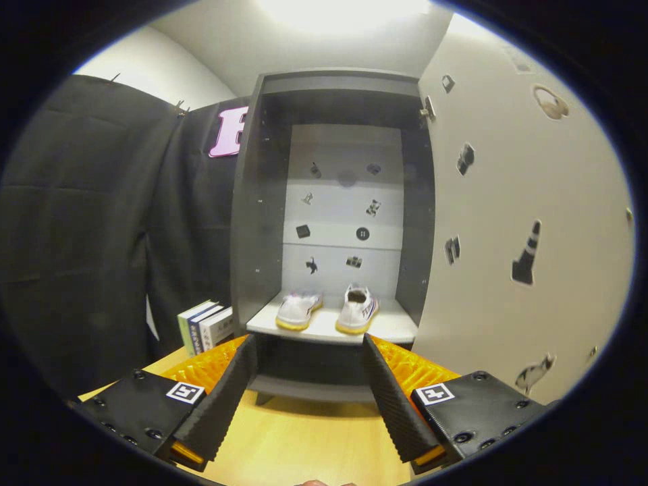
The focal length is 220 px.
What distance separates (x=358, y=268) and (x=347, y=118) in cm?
48.6

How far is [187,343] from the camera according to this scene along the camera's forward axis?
1.547ft

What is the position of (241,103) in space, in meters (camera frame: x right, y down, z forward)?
(-0.337, -0.685, 0.711)

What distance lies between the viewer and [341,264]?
0.625 metres

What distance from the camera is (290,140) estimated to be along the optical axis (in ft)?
2.037

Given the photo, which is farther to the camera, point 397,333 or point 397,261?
point 397,261

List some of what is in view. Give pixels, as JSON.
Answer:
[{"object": "wooden table", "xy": [303, 438]}, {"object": "grey shoe cabinet", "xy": [256, 203]}, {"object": "cabinet door", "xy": [526, 223]}]

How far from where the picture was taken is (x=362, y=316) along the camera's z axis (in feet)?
1.187

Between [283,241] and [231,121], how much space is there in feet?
2.060

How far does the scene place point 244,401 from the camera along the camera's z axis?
41.2 cm

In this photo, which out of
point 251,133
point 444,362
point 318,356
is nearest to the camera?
point 444,362

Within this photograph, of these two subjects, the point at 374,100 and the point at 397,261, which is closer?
the point at 374,100

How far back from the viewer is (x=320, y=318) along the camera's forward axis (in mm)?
413

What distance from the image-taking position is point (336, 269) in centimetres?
62.7

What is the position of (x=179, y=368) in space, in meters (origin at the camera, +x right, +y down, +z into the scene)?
(-0.079, 0.078, 0.083)

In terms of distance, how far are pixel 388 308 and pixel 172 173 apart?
96.3cm

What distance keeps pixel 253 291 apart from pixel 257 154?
1.031 ft

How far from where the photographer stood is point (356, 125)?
1.998 feet
